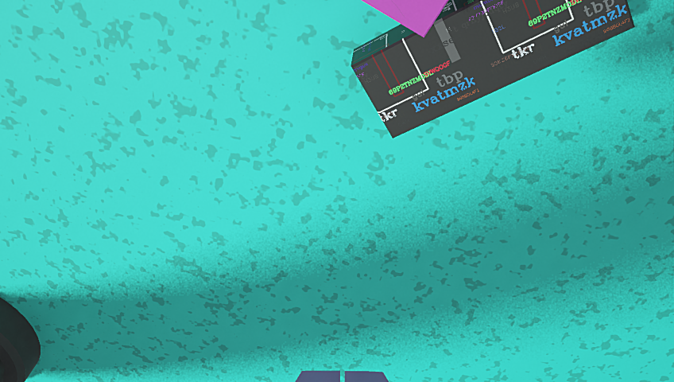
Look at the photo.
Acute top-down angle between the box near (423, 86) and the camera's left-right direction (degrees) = 30
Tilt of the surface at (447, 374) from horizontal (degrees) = 0
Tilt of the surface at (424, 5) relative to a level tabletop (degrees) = 0
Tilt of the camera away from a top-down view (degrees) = 34
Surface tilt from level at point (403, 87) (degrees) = 0
